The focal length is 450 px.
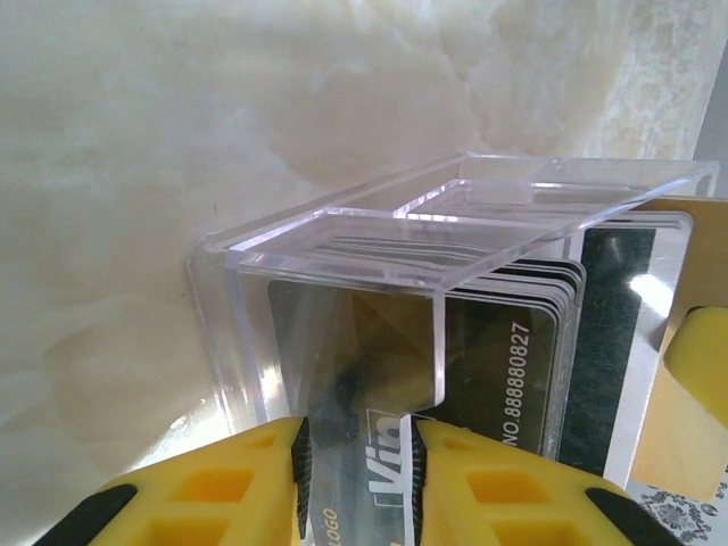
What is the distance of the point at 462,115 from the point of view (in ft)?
0.450

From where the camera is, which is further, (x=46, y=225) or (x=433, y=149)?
(x=433, y=149)

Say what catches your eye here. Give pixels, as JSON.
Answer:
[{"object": "clear plastic box", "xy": [341, 228]}]

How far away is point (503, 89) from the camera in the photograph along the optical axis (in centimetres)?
15.0

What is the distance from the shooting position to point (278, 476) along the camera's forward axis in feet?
0.218

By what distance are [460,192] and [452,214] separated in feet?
0.094

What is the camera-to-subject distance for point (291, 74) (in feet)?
0.299

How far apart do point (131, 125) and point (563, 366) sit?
83mm

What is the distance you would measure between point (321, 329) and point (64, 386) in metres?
0.045

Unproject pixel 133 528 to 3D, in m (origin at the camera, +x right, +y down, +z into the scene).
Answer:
(-0.027, 0.031, 0.054)

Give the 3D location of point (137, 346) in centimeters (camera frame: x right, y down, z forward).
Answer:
(-4.1, 1.3, 8.3)

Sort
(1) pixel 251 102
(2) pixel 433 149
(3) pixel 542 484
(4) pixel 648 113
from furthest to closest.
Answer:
(4) pixel 648 113 → (2) pixel 433 149 → (1) pixel 251 102 → (3) pixel 542 484

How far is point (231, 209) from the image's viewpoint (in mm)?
89

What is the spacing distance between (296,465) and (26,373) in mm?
46

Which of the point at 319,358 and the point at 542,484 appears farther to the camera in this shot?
the point at 319,358

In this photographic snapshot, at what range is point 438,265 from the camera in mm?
80

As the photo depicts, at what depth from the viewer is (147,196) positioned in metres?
0.077

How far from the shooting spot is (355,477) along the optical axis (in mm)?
100
